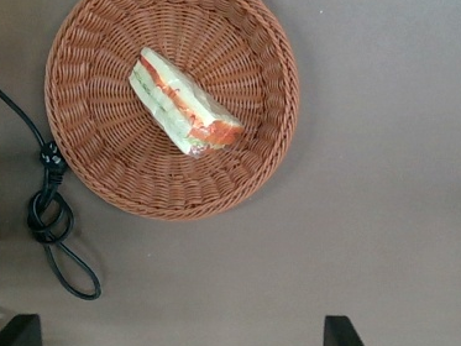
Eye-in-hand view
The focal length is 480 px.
Find a sandwich. Give the pixel, then the depth in centimetres.
Answer:
(186, 103), 50.0 cm
